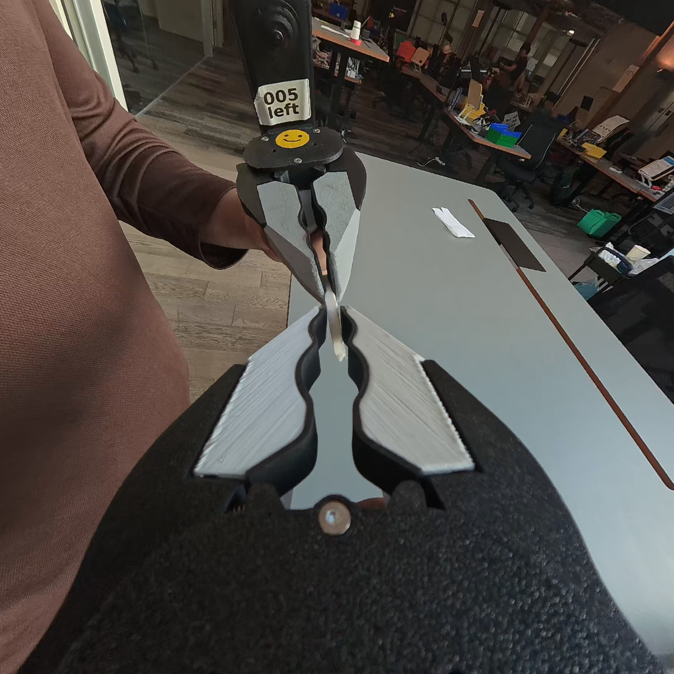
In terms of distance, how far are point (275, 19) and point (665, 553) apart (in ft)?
2.19

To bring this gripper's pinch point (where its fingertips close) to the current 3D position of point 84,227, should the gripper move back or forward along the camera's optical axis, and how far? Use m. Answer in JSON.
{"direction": "forward", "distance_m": 0.043}

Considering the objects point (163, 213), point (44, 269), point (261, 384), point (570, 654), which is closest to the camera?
point (570, 654)

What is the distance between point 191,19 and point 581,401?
6.63m

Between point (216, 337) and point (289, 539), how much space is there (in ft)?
5.15

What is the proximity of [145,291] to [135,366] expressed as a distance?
7.3 cm

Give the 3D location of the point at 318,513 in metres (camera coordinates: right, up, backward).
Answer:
(-0.003, -0.033, -0.054)

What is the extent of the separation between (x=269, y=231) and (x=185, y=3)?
630.0cm

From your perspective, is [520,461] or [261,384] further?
[261,384]

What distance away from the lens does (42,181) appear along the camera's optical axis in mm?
168

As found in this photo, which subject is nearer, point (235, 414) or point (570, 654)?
point (570, 654)

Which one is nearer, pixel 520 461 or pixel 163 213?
pixel 520 461

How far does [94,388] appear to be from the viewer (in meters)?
0.20

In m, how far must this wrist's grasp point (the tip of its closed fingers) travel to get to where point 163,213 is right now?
0.27

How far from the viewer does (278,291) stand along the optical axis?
1.82 m

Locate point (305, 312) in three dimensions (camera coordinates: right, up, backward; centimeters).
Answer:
(-5.1, 4.1, -46.3)

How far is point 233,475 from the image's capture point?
0.06 meters

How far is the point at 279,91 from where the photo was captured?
0.19 metres

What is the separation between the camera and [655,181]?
394.4 cm

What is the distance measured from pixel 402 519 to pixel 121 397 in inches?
10.10

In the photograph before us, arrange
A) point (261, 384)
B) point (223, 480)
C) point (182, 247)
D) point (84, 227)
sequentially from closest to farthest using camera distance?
point (223, 480), point (261, 384), point (84, 227), point (182, 247)

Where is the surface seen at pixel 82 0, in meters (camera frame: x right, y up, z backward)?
(-1.721, 2.276, -1.911)

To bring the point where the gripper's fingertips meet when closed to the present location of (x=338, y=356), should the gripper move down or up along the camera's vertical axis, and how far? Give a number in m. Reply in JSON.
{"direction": "down", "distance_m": 0.025}

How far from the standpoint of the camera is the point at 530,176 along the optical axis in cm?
354.1

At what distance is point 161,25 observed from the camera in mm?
3785

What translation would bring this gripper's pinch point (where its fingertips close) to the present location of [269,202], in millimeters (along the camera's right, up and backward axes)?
(-44, 74, -32)

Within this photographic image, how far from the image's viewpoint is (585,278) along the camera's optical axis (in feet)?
10.04
